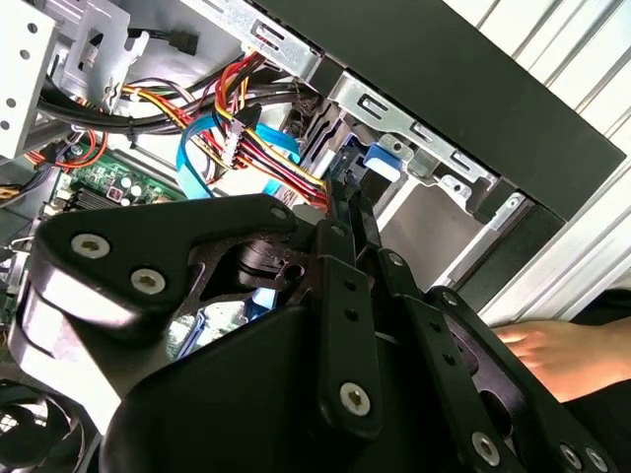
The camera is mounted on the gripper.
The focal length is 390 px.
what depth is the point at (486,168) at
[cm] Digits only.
16.7
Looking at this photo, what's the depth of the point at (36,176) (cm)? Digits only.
29.8
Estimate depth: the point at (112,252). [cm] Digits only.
7.3
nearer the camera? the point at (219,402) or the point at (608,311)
point at (219,402)
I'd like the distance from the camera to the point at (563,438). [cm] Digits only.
8.4
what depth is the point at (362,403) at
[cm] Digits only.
6.6
